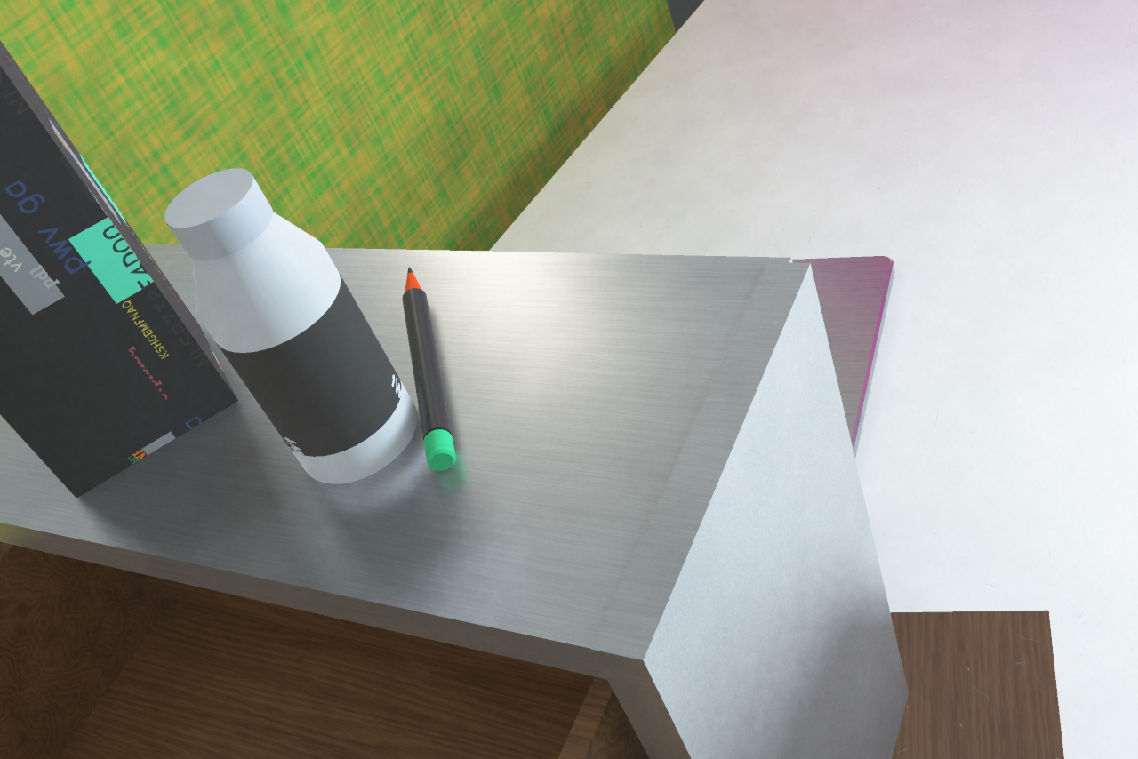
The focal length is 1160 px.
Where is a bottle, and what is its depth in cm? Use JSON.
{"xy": [292, 330], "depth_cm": 37.0}
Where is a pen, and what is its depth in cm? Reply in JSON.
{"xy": [428, 378], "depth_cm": 42.7}
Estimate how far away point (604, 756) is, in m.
0.364
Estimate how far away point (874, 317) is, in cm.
80.1
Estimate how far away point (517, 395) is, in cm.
41.9
